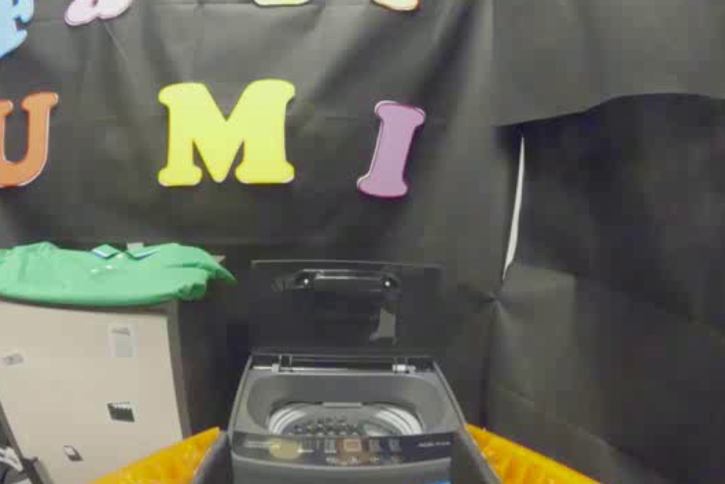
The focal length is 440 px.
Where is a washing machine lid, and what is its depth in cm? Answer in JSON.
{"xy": [332, 308], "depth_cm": 81.8}
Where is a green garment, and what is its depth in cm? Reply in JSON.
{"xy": [107, 277], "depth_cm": 54.2}
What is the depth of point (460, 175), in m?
1.159
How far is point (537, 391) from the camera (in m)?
0.976
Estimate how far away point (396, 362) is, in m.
0.841
